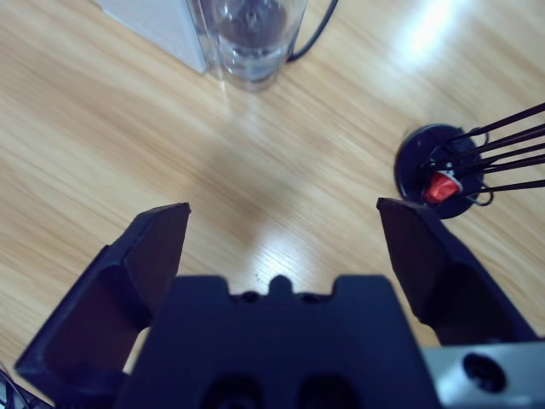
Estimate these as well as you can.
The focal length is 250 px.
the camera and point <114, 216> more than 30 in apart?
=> No.
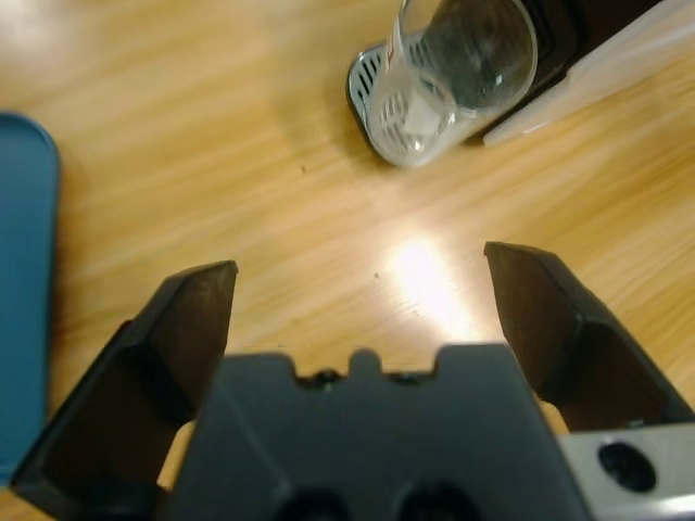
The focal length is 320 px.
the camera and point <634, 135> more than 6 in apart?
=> Yes.
